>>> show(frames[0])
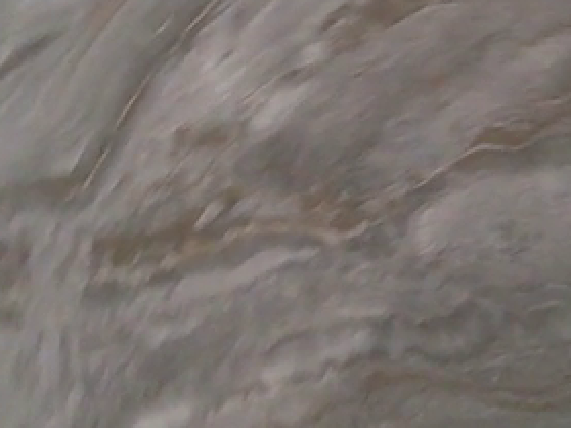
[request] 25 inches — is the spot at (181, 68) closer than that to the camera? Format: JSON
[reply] {"result": true}
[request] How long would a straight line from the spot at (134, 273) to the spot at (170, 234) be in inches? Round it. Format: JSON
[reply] {"result_in": 1}
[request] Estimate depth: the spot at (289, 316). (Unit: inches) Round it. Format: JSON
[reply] {"result_in": 14}
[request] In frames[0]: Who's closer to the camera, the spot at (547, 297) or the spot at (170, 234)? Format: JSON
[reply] {"result": "spot at (547, 297)"}
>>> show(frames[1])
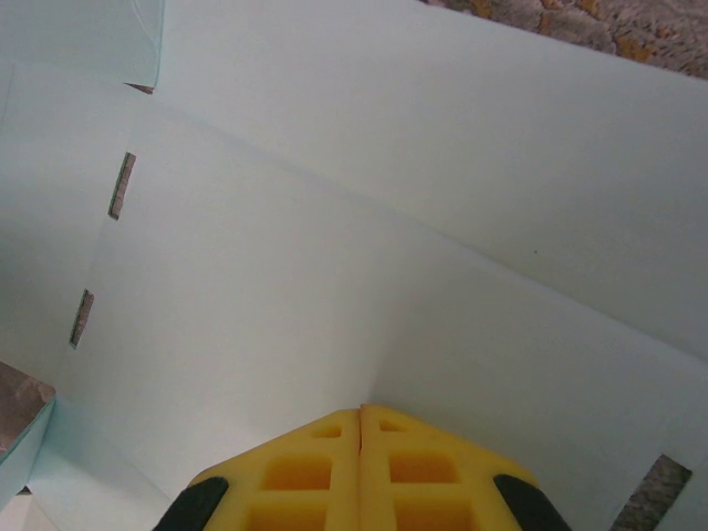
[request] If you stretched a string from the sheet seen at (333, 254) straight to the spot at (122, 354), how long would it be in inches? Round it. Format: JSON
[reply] {"result_in": 3}
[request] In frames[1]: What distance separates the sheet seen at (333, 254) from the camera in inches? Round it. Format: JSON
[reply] {"result_in": 4}
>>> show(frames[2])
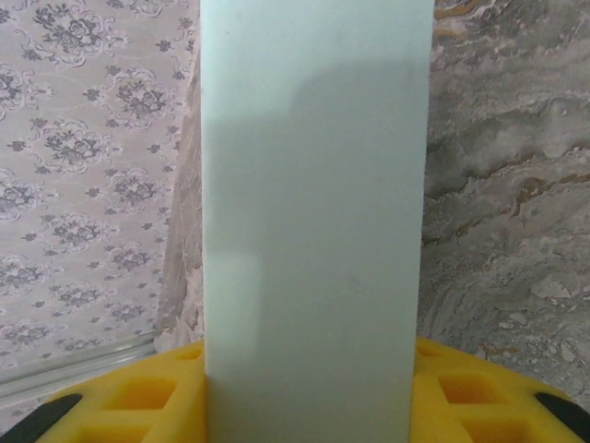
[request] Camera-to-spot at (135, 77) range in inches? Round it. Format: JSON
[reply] {"result_in": 14}
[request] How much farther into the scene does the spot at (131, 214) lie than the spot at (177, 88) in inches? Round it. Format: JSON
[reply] {"result_in": 3}
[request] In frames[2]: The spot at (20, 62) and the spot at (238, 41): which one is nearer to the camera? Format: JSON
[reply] {"result": "spot at (238, 41)"}
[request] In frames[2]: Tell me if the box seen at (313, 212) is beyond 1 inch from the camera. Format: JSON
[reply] {"result": true}
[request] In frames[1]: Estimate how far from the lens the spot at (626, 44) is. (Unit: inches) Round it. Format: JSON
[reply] {"result_in": 3}
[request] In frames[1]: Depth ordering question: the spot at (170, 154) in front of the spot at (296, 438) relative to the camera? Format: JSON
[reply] {"result": false}
